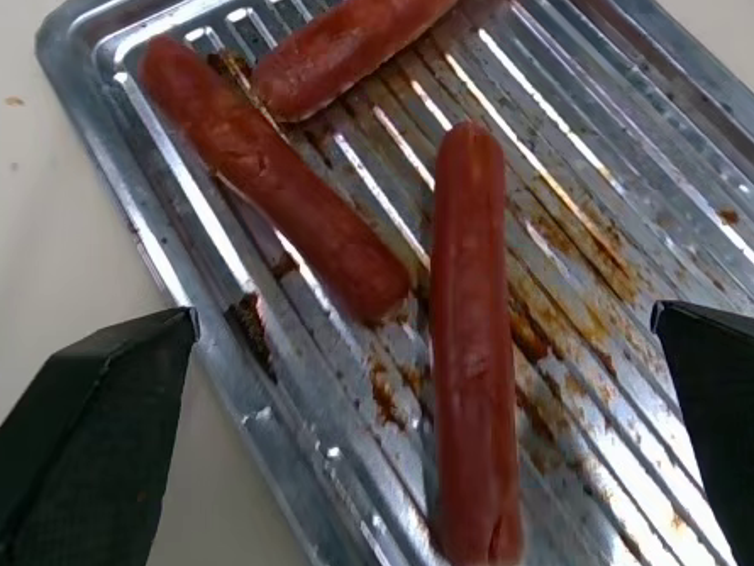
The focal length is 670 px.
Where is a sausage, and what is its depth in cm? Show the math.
Pixel: (471, 356)
Edges: (432, 349), (512, 346)
Span in pixels = sqrt((512 - 432)^2 + (349 - 346)^2) = 80 px
Real span ≈ 1.6 cm
Distance = focal length * real span / span in pixels = 670 * 1.6 / 80 = 13.4 cm
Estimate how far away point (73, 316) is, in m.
0.16
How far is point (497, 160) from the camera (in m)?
0.16
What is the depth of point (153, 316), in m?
0.10
